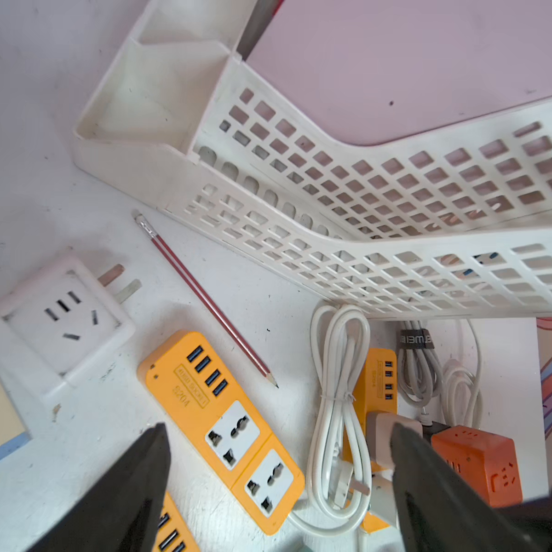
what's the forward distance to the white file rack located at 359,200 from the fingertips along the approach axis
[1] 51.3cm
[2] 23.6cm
2
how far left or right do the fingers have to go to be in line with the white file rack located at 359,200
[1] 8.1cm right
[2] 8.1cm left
1
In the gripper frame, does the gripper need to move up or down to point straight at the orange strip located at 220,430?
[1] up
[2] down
2
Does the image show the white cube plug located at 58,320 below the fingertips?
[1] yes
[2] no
2
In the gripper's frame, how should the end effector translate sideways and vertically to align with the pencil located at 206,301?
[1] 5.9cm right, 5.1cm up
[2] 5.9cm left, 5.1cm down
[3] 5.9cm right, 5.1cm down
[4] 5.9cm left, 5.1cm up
2
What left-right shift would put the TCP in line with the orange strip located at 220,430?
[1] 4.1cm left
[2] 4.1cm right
1
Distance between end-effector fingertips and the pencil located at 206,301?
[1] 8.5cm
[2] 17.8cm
2
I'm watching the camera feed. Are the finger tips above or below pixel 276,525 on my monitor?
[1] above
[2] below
1
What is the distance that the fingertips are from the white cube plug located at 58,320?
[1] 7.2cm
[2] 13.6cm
2
